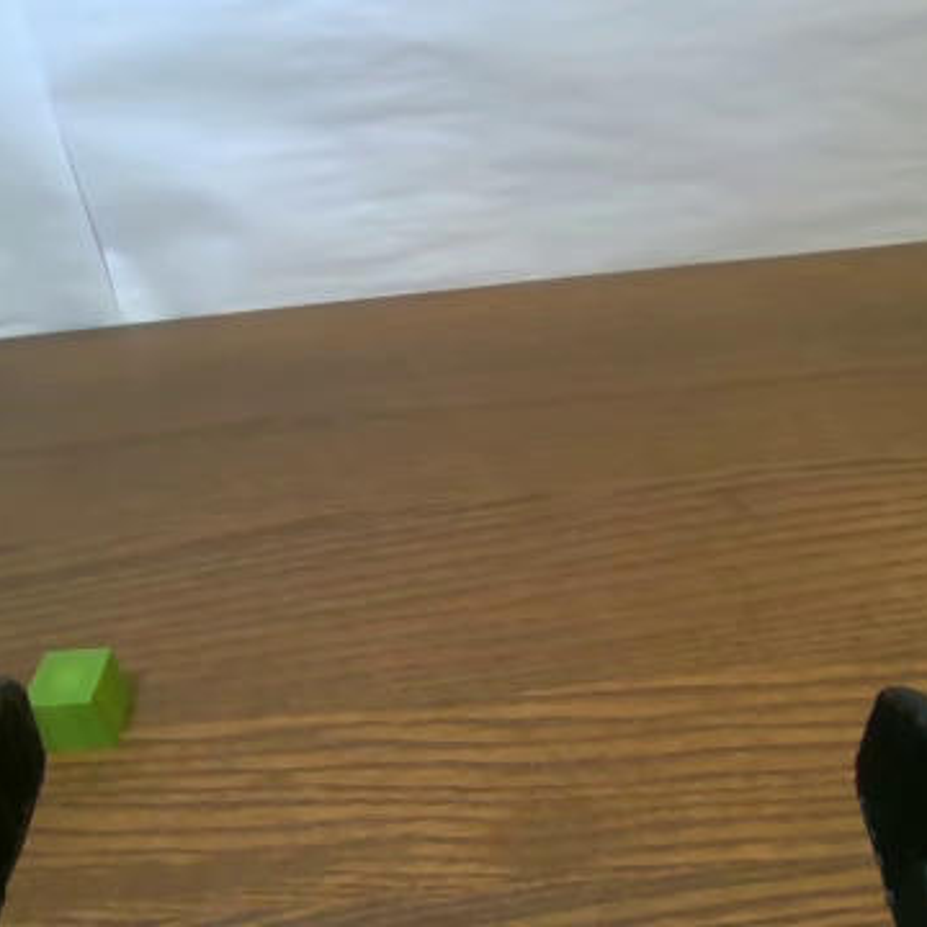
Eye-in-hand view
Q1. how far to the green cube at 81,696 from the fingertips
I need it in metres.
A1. 0.242 metres

